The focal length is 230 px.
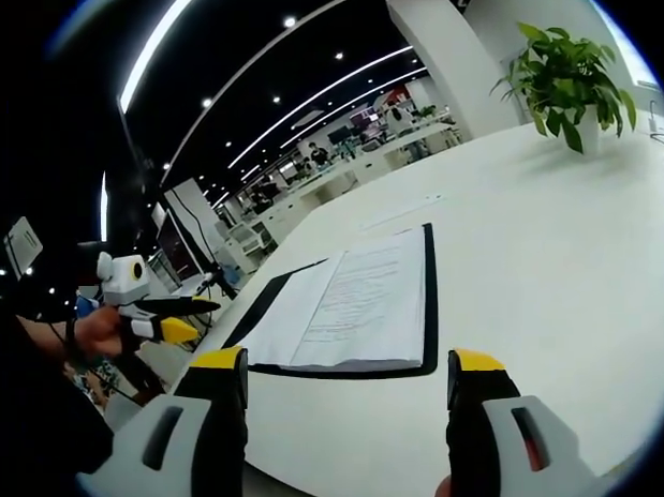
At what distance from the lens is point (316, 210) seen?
4.174 feet

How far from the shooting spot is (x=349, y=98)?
5421mm

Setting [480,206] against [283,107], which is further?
[283,107]

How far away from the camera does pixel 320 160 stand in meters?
5.398

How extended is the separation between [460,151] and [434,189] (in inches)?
15.74

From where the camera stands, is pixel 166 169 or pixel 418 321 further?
pixel 166 169

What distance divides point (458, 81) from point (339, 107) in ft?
14.786

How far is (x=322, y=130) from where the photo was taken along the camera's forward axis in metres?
5.862

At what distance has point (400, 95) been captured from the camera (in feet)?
18.552

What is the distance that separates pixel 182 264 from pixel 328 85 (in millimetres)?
5198

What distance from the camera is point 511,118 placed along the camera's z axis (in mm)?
1729

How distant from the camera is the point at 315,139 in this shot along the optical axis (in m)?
5.967

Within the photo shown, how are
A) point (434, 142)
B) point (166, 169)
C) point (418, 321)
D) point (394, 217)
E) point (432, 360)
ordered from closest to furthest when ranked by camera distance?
point (432, 360), point (418, 321), point (394, 217), point (166, 169), point (434, 142)

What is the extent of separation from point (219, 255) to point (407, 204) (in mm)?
4303

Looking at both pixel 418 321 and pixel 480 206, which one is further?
pixel 480 206

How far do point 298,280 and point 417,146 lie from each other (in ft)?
14.736

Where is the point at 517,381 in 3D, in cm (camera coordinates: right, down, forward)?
(15.3, 11.1, 11.5)

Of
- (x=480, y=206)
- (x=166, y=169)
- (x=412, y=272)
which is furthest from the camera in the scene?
(x=166, y=169)

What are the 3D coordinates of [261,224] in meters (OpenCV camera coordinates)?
(-1.109, -0.381, 3.423)

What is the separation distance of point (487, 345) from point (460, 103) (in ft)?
9.106

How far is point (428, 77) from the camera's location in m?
5.149

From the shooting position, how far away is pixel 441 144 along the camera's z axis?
413.0 cm

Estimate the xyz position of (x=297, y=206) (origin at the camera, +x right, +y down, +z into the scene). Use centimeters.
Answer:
(-43.3, -53.3, 280.0)
